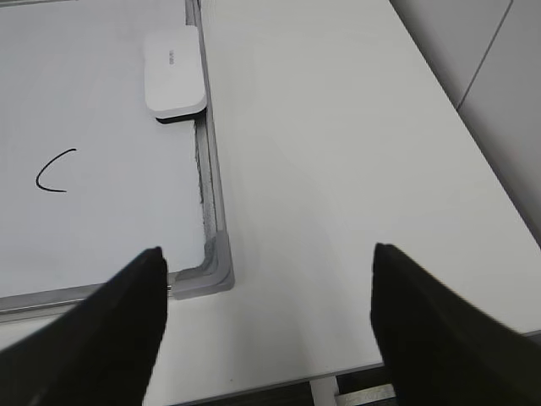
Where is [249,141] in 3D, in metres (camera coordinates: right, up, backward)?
(-0.023, 0.047, -0.425)

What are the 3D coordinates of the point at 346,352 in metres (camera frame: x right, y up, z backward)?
(0.054, -0.121, -0.306)

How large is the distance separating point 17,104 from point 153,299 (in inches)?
17.27

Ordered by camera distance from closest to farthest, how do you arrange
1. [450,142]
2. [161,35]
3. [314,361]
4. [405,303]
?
[405,303]
[314,361]
[450,142]
[161,35]

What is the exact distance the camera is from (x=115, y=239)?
13.93 inches

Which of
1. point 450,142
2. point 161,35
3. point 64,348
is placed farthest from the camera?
point 161,35

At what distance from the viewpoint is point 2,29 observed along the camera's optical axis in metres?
0.531

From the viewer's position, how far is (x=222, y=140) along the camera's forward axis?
16.78 inches

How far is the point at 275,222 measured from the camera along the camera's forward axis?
1.212 ft

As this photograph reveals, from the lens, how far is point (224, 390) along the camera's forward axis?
0.292 metres

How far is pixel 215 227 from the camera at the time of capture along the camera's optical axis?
35.2 cm

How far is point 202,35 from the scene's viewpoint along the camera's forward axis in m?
0.526

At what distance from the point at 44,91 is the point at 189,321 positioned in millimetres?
317

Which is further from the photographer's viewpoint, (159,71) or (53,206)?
(159,71)

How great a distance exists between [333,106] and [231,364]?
0.283 m

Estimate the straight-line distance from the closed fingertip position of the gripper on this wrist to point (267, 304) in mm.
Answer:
216

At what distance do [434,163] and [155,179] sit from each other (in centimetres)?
26.9

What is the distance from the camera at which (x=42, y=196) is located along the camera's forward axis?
0.380 metres

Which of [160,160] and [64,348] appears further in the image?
[160,160]

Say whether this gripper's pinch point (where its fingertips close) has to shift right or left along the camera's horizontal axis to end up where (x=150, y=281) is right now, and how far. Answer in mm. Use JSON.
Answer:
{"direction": "left", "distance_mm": 29}

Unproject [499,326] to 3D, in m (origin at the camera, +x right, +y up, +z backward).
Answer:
(0.042, -0.026, -0.078)

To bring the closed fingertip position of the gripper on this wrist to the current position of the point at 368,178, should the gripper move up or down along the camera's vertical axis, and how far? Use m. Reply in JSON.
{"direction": "up", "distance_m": 0.034}

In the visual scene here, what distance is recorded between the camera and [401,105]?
457mm

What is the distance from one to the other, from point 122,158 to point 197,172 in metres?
0.078

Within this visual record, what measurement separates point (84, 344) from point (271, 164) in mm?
341

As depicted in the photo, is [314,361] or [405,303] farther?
[314,361]

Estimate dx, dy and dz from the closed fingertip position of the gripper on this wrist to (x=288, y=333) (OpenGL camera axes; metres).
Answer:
(0.013, -0.085, -0.192)
